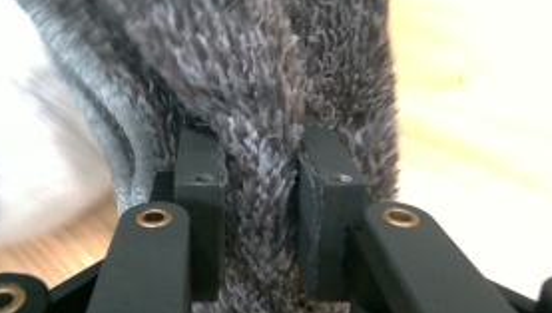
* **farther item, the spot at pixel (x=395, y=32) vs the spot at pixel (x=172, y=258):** The spot at pixel (x=395, y=32).
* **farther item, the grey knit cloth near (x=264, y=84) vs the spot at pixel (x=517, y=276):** The spot at pixel (x=517, y=276).
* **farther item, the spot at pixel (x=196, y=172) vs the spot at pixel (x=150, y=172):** The spot at pixel (x=150, y=172).
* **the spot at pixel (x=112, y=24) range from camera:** 8.6 cm.
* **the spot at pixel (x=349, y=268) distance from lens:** 8.1 cm.
